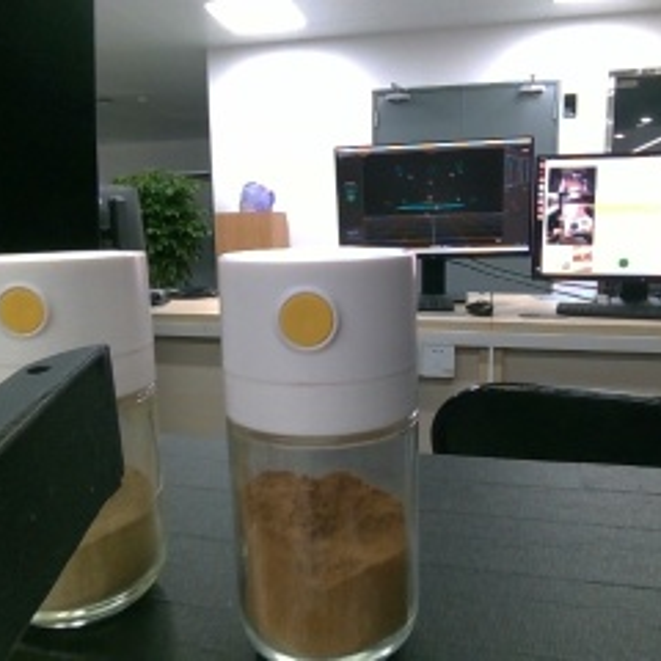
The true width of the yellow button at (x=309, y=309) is 1.4 cm.
